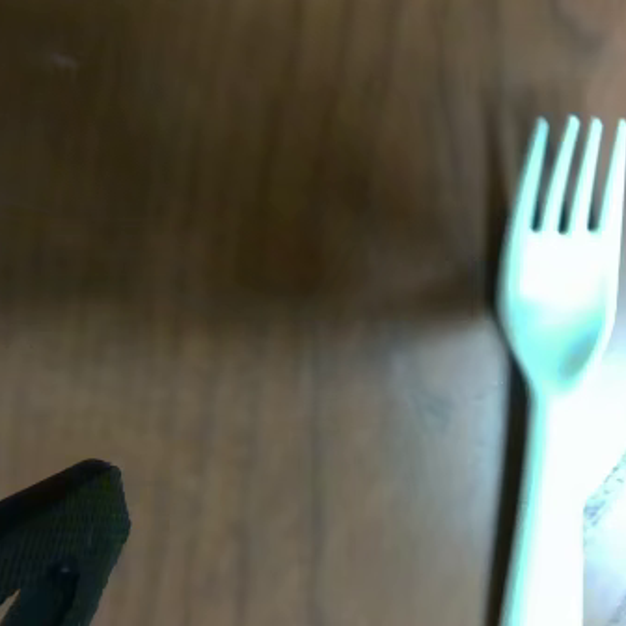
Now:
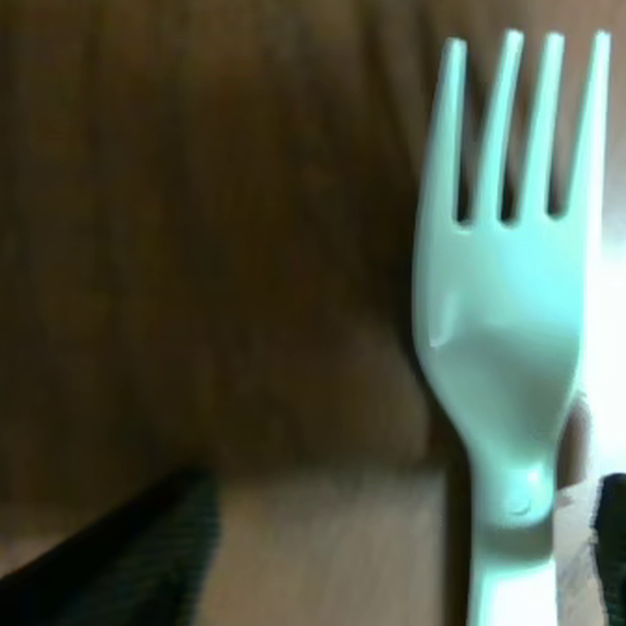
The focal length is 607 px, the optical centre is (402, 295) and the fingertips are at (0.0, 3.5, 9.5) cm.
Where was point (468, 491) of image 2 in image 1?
[524, 413]
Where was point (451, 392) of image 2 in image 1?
[519, 337]
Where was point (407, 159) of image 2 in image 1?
[503, 195]
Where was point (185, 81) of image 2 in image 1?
[378, 137]
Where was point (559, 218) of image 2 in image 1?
[595, 232]
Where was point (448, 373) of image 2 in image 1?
[517, 323]
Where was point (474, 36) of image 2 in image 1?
[549, 120]
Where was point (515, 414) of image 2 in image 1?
[557, 363]
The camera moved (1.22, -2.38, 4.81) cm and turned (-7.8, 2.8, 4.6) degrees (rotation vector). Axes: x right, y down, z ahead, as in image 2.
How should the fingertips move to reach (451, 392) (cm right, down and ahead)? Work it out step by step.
Match in image 1: (519, 337)
Lens distortion: small
With the camera's turn undone = (519, 337) rotated by (7.8, -2.8, -4.6) degrees = (488, 246)
Shift in y = 246 - 392 = -146 px
Pixels from centre = 246 - 295 = -49 px
Depth = (focal length * move down - pixels from centre * move ahead) / shift = (607 * (-2.38) - (-49) * 4.81) / (-146) = (-1444.66 - (-235.69)) / (-146) = -1208.97 / (-146) = 8.3 cm
Right of the camera = (x - centre x) * depth / focal length = (451 - 402) * 8.3 / 607 = 0.7 cm
Down from the camera = (y - centre y) * depth / focal length = (392 - 295) * 8.3 / 607 = 1.3 cm
From the fingertips = (right, down, depth) - fingertips = (0.7, 1.3, 8.3) - (0.0, 3.5, 9.5) = (0.7, -2.2, -1.2) cm
Would closing now pinch that exact spot? no
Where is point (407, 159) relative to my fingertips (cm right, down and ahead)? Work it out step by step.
Match in image 1: (503, 195)
Lens distortion: small
With the camera's turn undone = (503, 195) rotated by (7.8, -2.8, -4.6) degrees = (464, 102)
Shift in x = 464 - 407 = 57 px
Pixels from centre = 464 - 402 = 62 px
Depth = (focal length * move right - pixels from centre * move ahead) / shift = (607 * 1.22 - 62 * 4.81) / 57 = (740.54 - 298.22) / 57 = 442.32 / 57 = 7.8 cm
Right of the camera = (x - centre x) * depth / focal length = (407 - 402) * 7.8 / 607 = 0.1 cm
Down from the camera = (y - centre y) * depth / focal length = (159 - 295) * 7.8 / 607 = -1.7 cm
From the fingertips = (right, down, depth) - fingertips = (0.1, -1.7, 7.8) - (0.0, 3.5, 9.5) = (0.1, -5.2, -1.7) cm
Would closing now pinch that exact spot? no
